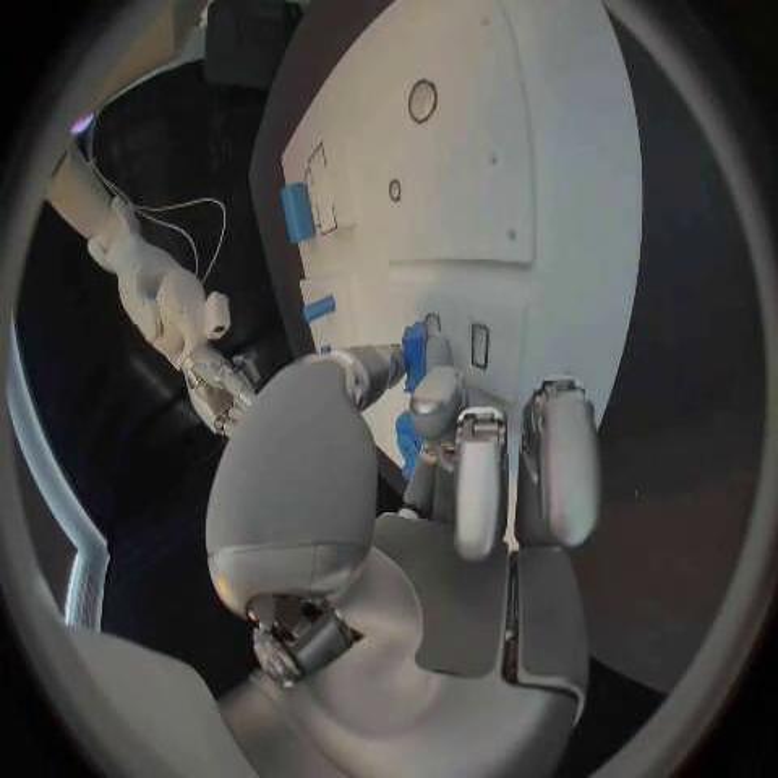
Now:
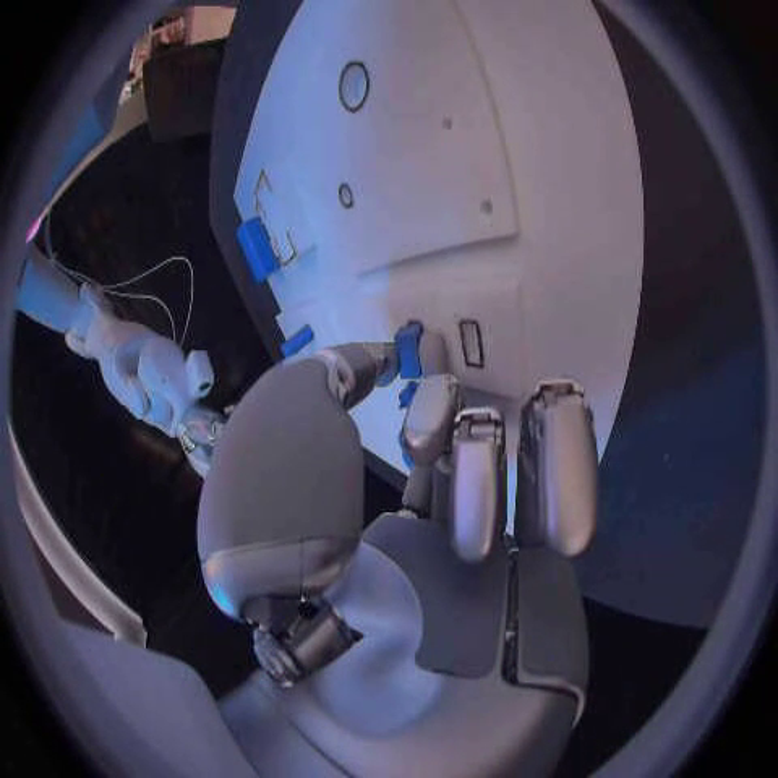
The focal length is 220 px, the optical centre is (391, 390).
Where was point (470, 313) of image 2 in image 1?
[482, 319]
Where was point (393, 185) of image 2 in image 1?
[437, 195]
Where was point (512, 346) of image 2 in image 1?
[513, 356]
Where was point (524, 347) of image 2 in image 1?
[523, 361]
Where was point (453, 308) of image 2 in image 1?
[468, 311]
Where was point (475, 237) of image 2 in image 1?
[497, 257]
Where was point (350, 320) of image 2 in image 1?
[374, 301]
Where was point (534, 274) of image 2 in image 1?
[540, 300]
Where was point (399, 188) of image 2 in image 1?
[442, 199]
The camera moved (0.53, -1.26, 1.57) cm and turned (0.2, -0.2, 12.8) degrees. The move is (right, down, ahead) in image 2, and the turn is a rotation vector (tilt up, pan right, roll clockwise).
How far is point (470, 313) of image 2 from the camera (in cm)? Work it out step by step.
Same point in image 1: (482, 319)
Lens distortion: too large to triangulate
Depth by eye ≈ 10.2 cm
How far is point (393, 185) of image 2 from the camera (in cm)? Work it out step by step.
Same point in image 1: (437, 195)
Lens distortion: too large to triangulate
Depth by eye ≈ 8.9 cm
